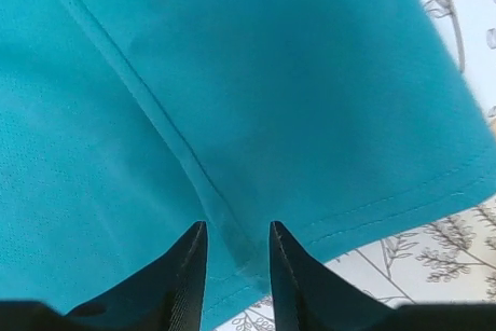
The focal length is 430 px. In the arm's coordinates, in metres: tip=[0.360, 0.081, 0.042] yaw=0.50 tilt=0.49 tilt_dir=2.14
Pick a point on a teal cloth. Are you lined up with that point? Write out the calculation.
Teal cloth: pixel (119, 78)
Where the gripper would land: (240, 196)
Gap right in the picture ≈ -0.045 m
Gap up in the picture ≈ 0.049 m
Picture right, in the arm's axes = (cos(yaw), sin(yaw)) = (cos(0.50), sin(0.50)) = (0.878, 0.479)
Picture up, in the arm's axes = (-sin(yaw), cos(yaw)) = (-0.479, 0.878)
Move = gap right × picture right + gap up × picture up = -0.045 × (0.878, 0.479) + 0.049 × (-0.479, 0.878) = (-0.063, 0.021) m
New position = tip + move = (0.360, 0.081) + (-0.063, 0.021) = (0.297, 0.102) m
Distance to move = √((-0.063)² + 0.021²) = 0.066 m
Lined up (within 0.02 m)? 0.066 ≥ 0.02, so no
